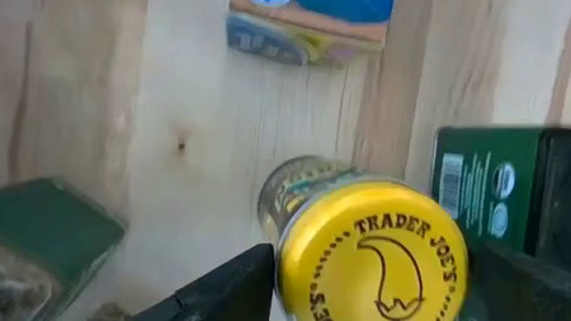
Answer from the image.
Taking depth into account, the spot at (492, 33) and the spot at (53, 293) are 9 in apart.
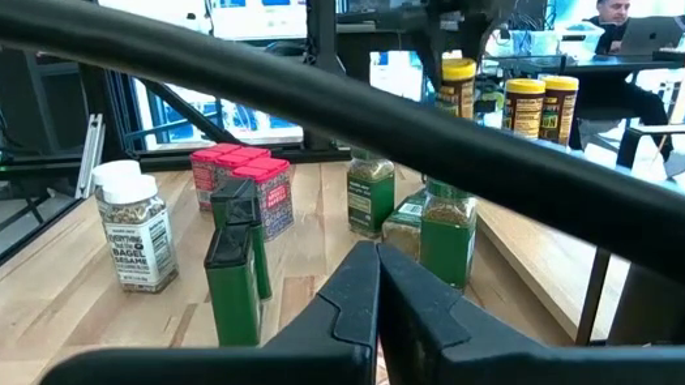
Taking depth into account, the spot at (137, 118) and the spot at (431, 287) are 32 in apart.
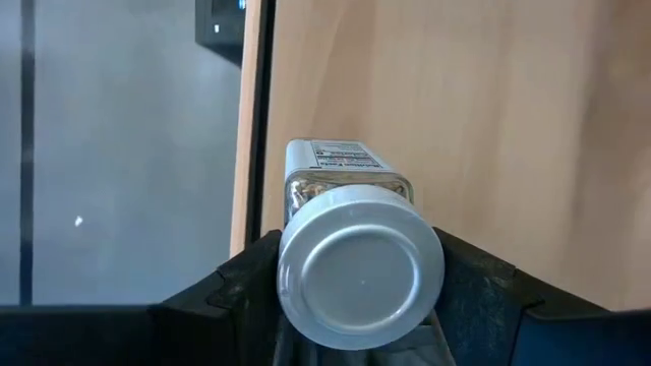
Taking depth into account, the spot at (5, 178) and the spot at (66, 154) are 14 in apart.
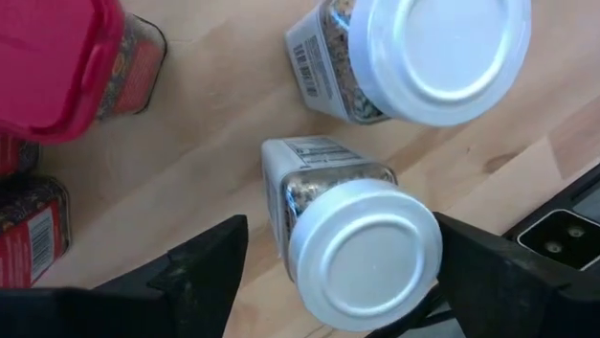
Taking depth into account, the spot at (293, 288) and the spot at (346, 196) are 6 in apart.
